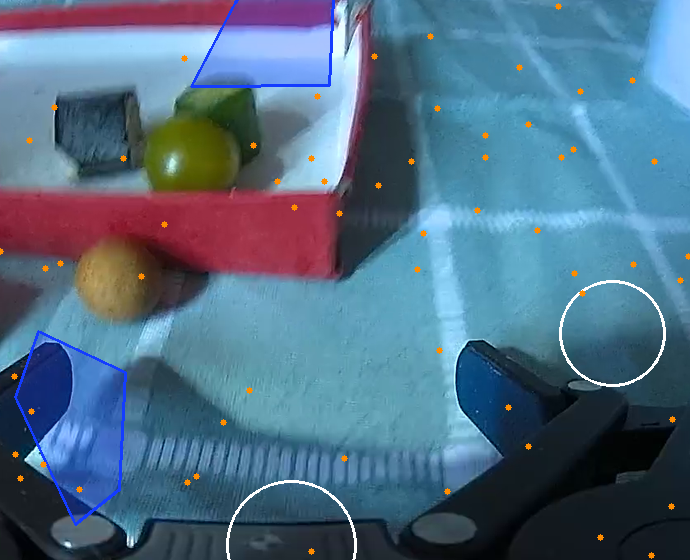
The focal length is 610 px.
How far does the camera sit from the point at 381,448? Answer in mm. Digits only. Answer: 155
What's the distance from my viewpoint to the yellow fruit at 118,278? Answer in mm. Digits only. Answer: 170
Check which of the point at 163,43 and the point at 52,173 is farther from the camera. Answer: point at 163,43
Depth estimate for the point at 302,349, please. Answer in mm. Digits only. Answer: 178
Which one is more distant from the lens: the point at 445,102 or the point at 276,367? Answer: point at 445,102
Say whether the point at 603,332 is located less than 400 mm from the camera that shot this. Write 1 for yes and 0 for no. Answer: 1
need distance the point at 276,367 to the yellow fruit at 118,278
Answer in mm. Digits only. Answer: 52
